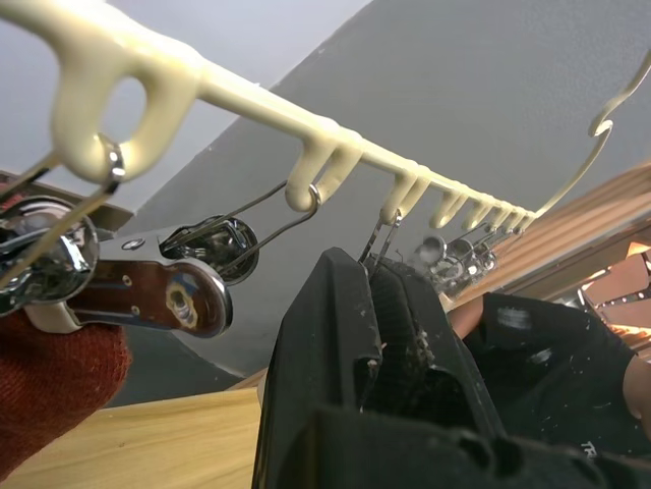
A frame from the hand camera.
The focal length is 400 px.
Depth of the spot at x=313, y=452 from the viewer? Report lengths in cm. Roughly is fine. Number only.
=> 5
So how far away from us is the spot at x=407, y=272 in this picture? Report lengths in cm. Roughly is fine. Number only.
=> 8
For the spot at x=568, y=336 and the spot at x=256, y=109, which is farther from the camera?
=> spot at x=568, y=336
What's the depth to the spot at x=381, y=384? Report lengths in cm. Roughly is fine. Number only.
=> 7
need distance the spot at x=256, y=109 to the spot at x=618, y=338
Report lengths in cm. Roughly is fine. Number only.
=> 94
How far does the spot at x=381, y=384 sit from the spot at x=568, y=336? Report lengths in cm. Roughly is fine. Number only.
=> 89
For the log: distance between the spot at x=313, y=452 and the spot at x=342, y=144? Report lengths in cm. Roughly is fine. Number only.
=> 6
